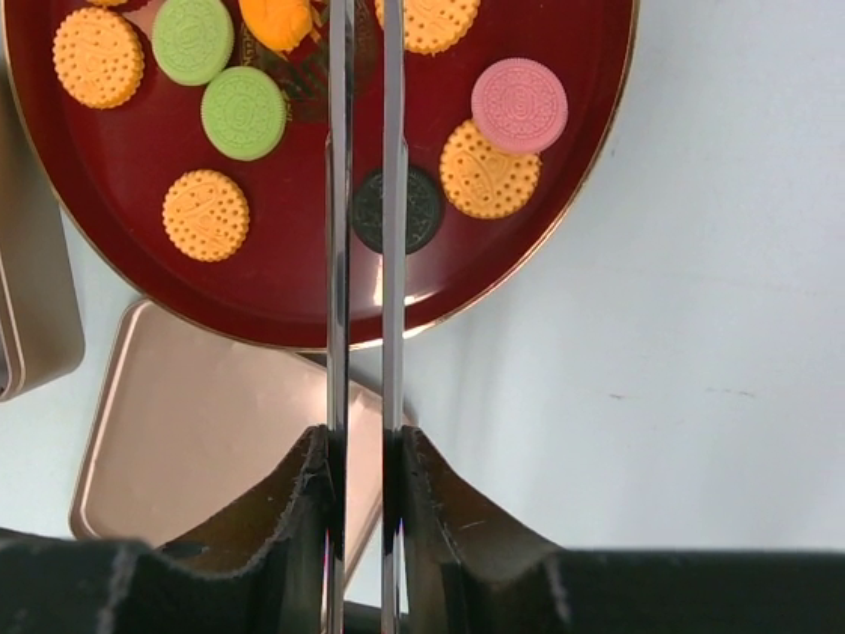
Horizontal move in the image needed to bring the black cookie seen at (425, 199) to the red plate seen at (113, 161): left.
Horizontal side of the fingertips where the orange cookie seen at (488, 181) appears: right
